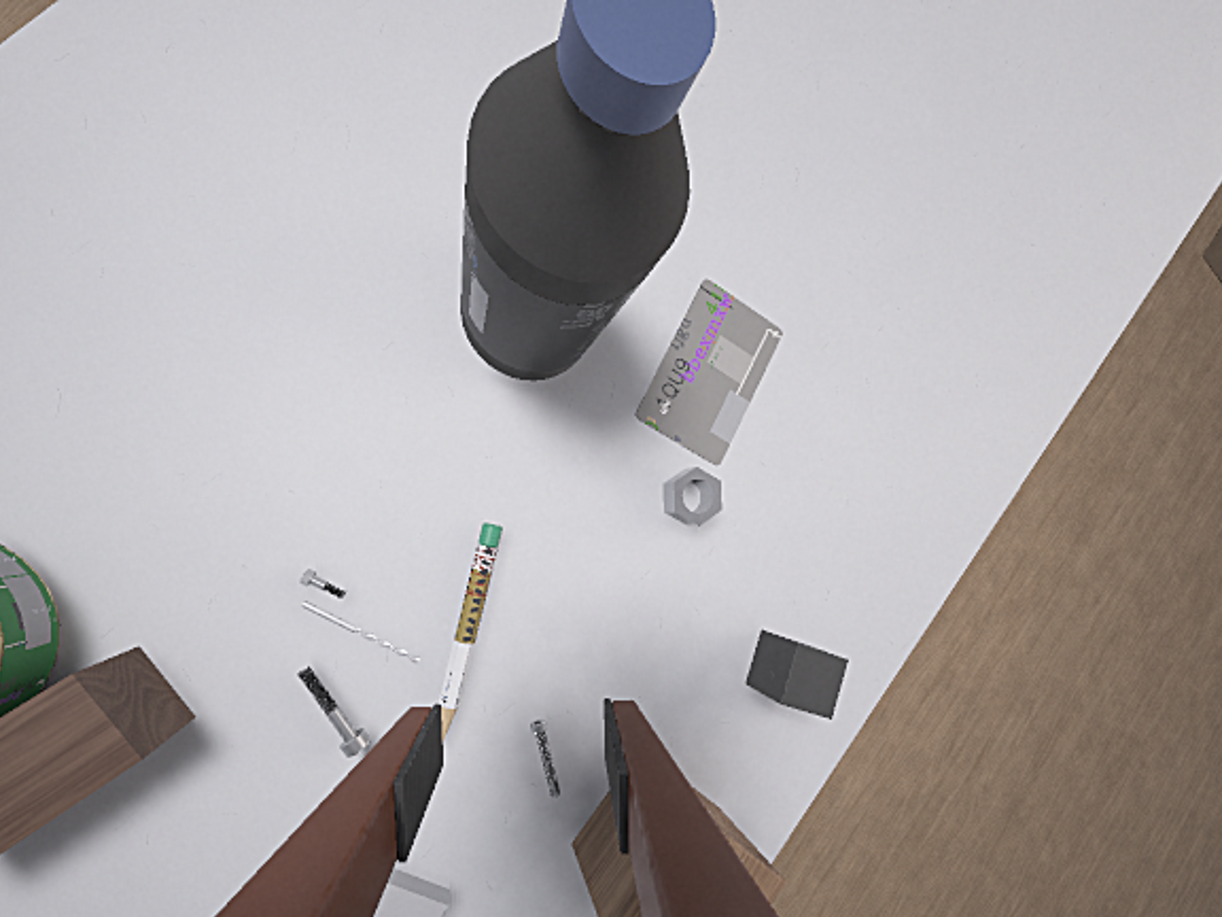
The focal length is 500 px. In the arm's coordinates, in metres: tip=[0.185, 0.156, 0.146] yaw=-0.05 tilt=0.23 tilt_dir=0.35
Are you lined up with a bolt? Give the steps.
Bolt: at (546, 756)
Where the gripper would land: (489, 628)
Gap right in the image ≈ 0.025 m
Gap up in the image ≈ -0.062 m
Image right, in the arm's axes = (cos(yaw), sin(yaw)) = (cos(-0.05), sin(-0.05)) = (0.999, -0.050)
Image up, in the arm's axes = (-sin(yaw), cos(yaw)) = (0.050, 0.999)
Move = gap right × image right + gap up × image up = 0.025 × (0.999, -0.050) + (-0.062) × (0.050, 0.999) = (0.022, -0.063) m
Goal = tip + move = (0.185, 0.156) + (0.022, -0.063) = (0.207, 0.093) m
Length of the move = √(0.022² + (-0.063)²) = 0.067 m
Lined up (within 0.02 m)? 0.067 ≥ 0.02, so no
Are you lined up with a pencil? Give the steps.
Pencil: at (469, 623)
Where the gripper would land: (489, 628)
Gap right in the image ≈ -0.009 m
Gap up in the image ≈ 0.005 m
Image right, in the arm's axes = (cos(yaw), sin(yaw)) = (cos(-0.05), sin(-0.05)) = (0.999, -0.050)
Image up, in the arm's axes = (-sin(yaw), cos(yaw)) = (0.050, 0.999)
Move = gap right × image right + gap up × image up = -0.009 × (0.999, -0.050) + 0.005 × (0.050, 0.999) = (-0.009, 0.005) m
Goal = tip + move = (0.185, 0.156) + (-0.009, 0.005) = (0.176, 0.161) m
Length of the move = √((-0.009)² + 0.005²) = 0.010 m
Lined up (within 0.02 m)? 0.010 < 0.02, so yes
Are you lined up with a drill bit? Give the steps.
Drill bit: at (357, 629)
Where the gripper would land: (489, 628)
Gap right in the image ≈ -0.058 m
Gap up in the image ≈ 0.004 m
Image right, in the arm's axes = (cos(yaw), sin(yaw)) = (cos(-0.05), sin(-0.05)) = (0.999, -0.050)
Image up, in the arm's axes = (-sin(yaw), cos(yaw)) = (0.050, 0.999)
Move = gap right × image right + gap up × image up = -0.058 × (0.999, -0.050) + 0.004 × (0.050, 0.999) = (-0.058, 0.007) m
Goal = tip + move = (0.185, 0.156) + (-0.058, 0.007) = (0.127, 0.163) m
Length of the move = √((-0.058)² + 0.007²) = 0.058 m
Lined up (within 0.02 m)? 0.058 ≥ 0.02, so no
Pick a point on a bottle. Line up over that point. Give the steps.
Bottle: at (578, 179)
Where the gripper would land: (489, 628)
Gap right in the image ≈ 0.015 m
Gap up in the image ≈ 0.134 m
Image right, in the arm's axes = (cos(yaw), sin(yaw)) = (cos(-0.05), sin(-0.05)) = (0.999, -0.050)
Image up, in the arm's axes = (-sin(yaw), cos(yaw)) = (0.050, 0.999)
Move = gap right × image right + gap up × image up = 0.015 × (0.999, -0.050) + 0.134 × (0.050, 0.999) = (0.022, 0.133) m
Goal = tip + move = (0.185, 0.156) + (0.022, 0.133) = (0.207, 0.289) m
Length of the move = √(0.022² + 0.133²) = 0.135 m
Lined up before the move (within 0.02 m)? 0.135 ≥ 0.02, so no
